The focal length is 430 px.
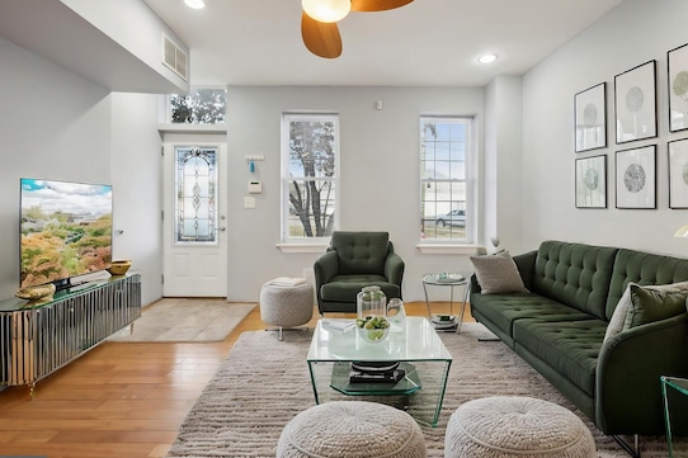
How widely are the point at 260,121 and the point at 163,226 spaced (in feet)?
6.13

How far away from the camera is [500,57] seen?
423 cm

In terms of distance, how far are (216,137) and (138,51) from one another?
2.46m

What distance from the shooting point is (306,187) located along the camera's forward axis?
17.9 ft

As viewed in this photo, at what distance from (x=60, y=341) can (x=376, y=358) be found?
2181 mm

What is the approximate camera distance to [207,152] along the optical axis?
5636 mm

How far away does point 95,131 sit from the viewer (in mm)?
4050

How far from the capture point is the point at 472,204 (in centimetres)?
545

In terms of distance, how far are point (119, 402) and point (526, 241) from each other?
4.11m

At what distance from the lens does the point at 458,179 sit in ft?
17.8

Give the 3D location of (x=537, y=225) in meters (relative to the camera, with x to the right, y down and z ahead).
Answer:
(2.08, -0.04, 4.51)

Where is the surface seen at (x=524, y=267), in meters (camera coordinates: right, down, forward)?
(1.67, 0.35, 3.90)

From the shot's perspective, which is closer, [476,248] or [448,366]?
[448,366]

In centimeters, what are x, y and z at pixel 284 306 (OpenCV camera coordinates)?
(-52, 69, 389)

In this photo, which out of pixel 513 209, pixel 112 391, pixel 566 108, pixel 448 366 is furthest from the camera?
pixel 513 209

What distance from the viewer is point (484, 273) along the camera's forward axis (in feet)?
12.2

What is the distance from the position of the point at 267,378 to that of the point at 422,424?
117 cm

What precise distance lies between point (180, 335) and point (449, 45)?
3671 millimetres

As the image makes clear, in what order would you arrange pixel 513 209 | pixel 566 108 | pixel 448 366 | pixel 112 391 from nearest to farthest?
pixel 448 366 < pixel 112 391 < pixel 566 108 < pixel 513 209

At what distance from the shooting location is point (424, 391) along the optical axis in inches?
105

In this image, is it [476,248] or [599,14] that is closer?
[599,14]

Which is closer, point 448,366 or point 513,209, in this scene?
point 448,366

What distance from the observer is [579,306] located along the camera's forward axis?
10.2ft
